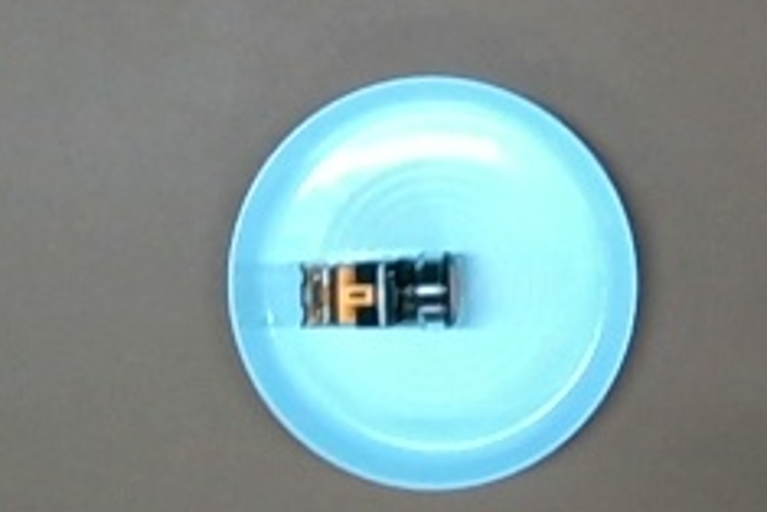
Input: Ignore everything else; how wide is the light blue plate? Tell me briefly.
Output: Something like 18.7 centimeters.
